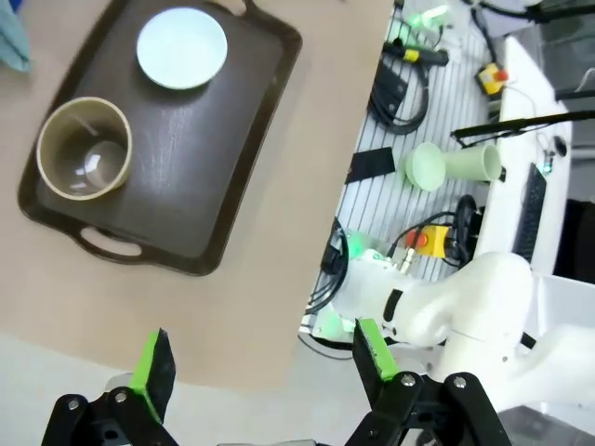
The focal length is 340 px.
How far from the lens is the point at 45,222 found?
33.7cm

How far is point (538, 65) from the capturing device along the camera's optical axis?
235.3 cm

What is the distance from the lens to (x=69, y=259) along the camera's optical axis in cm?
37.2

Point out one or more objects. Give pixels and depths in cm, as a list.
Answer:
- tan tumbler [85,150]: 36.4 cm
- light blue bowl [181,48]: 36.0 cm
- brown tray [187,186]: 43.0 cm

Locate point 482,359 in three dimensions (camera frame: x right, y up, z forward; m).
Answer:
(0.249, -0.167, 0.369)

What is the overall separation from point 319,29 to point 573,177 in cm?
145.1

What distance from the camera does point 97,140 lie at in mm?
369

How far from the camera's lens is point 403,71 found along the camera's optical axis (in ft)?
2.446

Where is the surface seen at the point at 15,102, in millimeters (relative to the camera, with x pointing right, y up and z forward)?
(-370, 172, 321)

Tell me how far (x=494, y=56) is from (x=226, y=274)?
3.528 feet

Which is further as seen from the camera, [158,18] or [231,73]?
[231,73]

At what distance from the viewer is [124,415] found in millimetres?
81

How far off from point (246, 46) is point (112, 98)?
207mm

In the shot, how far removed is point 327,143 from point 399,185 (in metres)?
0.313

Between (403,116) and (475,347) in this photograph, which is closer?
(475,347)

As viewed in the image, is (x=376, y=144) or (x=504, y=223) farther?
(x=504, y=223)

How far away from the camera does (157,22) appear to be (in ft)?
1.126

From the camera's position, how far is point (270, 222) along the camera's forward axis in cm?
48.6
